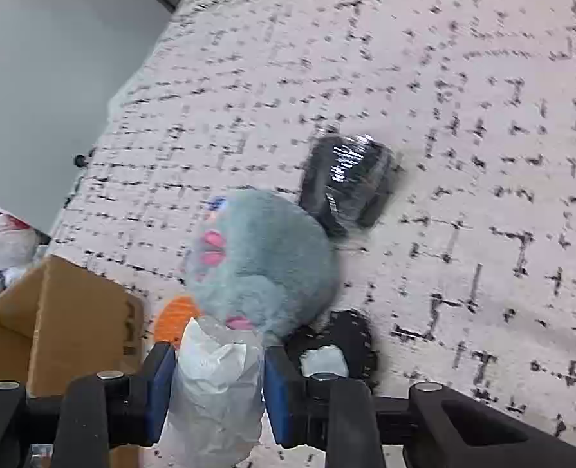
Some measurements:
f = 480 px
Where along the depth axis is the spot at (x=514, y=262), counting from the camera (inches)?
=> About 8.8 in
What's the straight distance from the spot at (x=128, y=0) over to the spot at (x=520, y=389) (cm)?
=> About 166.1 cm
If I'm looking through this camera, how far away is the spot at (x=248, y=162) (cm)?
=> About 39.7 cm
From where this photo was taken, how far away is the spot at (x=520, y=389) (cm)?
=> About 19.4 cm
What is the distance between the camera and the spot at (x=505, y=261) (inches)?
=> About 8.9 in
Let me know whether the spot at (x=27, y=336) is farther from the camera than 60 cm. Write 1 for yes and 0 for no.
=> 0
